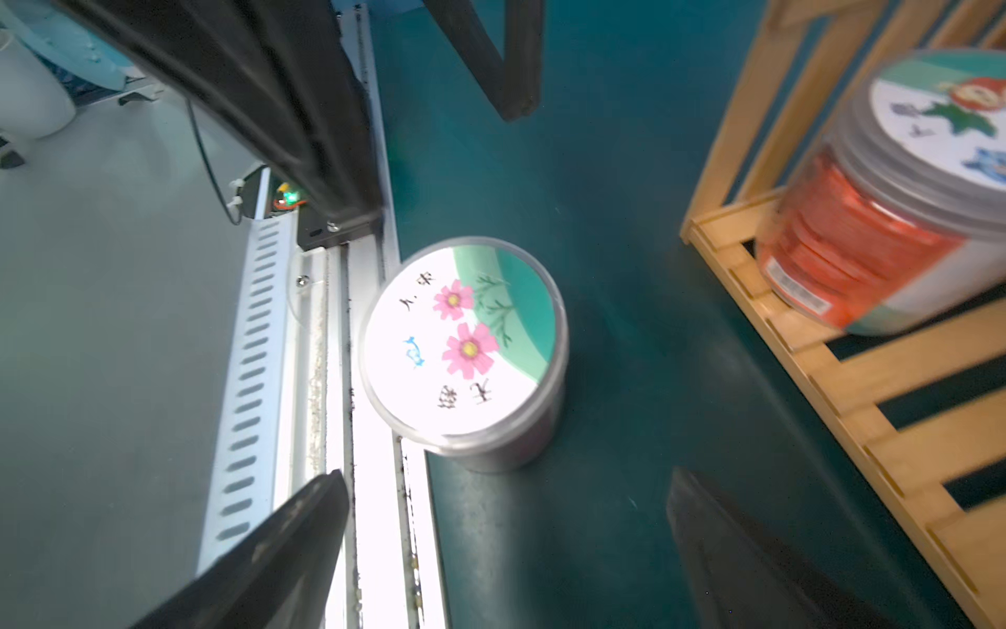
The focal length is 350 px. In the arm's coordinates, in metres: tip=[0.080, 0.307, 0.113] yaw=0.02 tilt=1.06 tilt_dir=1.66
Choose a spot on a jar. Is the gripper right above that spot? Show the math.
Jar: pixel (882, 239)
Going straight down, the gripper lands at: (531, 520)
Offset right in the picture ≈ 0.149 m
Offset up in the picture ≈ 0.084 m
Picture right, in the arm's axes = (cos(yaw), sin(yaw)) = (cos(0.02), sin(0.02)) = (1.000, 0.020)
Picture up, in the arm's axes = (-sin(yaw), cos(yaw)) = (-0.020, 1.000)
Move = offset right * picture right + offset up * picture up = 0.149 * (1.000, 0.020) + 0.084 * (-0.020, 1.000) = (0.147, 0.087) m
Goal = tip + move = (0.080, 0.307) + (0.147, 0.087) = (0.227, 0.394) m
Length of the move = sqrt(0.147^2 + 0.087^2) = 0.171 m
Lined up (within 0.02 m)? 0.171 >= 0.02, so no
